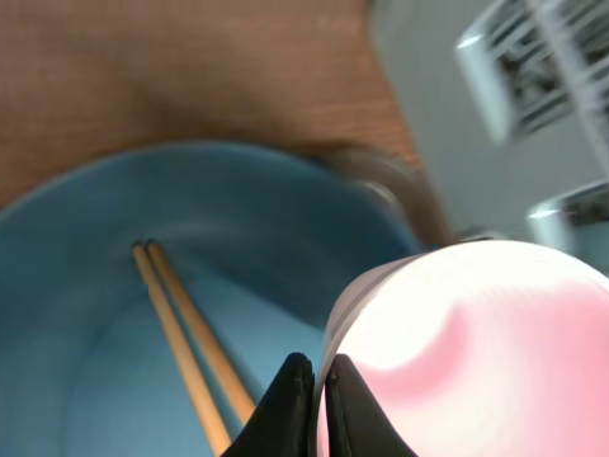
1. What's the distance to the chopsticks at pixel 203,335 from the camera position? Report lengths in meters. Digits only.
0.165
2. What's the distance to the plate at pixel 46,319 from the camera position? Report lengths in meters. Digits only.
0.161
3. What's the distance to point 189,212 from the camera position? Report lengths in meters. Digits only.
0.181
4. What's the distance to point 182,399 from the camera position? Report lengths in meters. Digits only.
0.176
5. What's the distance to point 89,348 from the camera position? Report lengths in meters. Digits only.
0.169
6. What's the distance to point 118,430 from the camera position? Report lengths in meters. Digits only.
0.166
